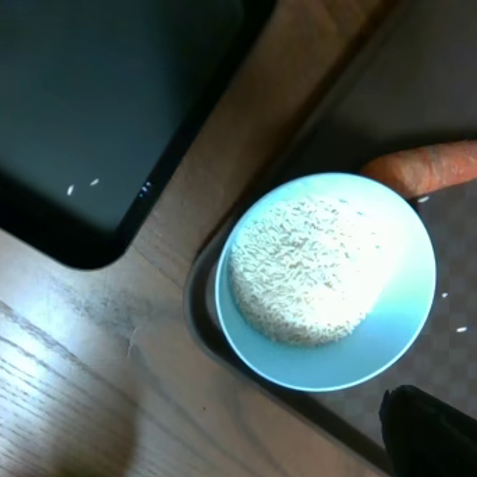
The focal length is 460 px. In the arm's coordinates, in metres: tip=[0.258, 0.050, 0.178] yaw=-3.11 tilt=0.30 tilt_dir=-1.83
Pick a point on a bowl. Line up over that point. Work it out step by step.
Bowl: at (406, 324)
Spot straight below the gripper: (156, 254)
Offset right in the picture ≈ 0.139 m
Offset up in the picture ≈ -0.033 m
Picture right, in the arm's axes = (cos(yaw), sin(yaw)) = (cos(-3.11), sin(-3.11)) = (-1.000, -0.032)
Picture up, in the arm's axes = (-sin(yaw), cos(yaw)) = (0.032, -1.000)
Move = offset right * picture right + offset up * picture up = 0.139 * (-1.000, -0.032) + (-0.033) * (0.032, -1.000) = (-0.140, 0.029) m
Target = tip + move = (0.258, 0.050) + (-0.140, 0.029) = (0.118, 0.079) m
Distance to move = sqrt((-0.140)^2 + 0.029^2) = 0.143 m
Lined up to begin with (within 0.02 m)? 0.143 >= 0.02, so no
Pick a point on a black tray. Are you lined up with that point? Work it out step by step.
Black tray: at (14, 113)
Spot straight below the gripper: (156, 254)
Offset right in the picture ≈ -0.081 m
Offset up in the picture ≈ 0.083 m
Picture right, in the arm's axes = (cos(yaw), sin(yaw)) = (cos(-3.11), sin(-3.11)) = (-1.000, -0.032)
Picture up, in the arm's axes = (-sin(yaw), cos(yaw)) = (0.032, -1.000)
Move = offset right * picture right + offset up * picture up = -0.081 * (-1.000, -0.032) + 0.083 * (0.032, -1.000) = (0.084, -0.080) m
Target = tip + move = (0.258, 0.050) + (0.084, -0.080) = (0.342, -0.030) m
Distance to move = sqrt(0.084^2 + (-0.080)^2) = 0.116 m
Lined up (within 0.02 m)? 0.116 >= 0.02, so no
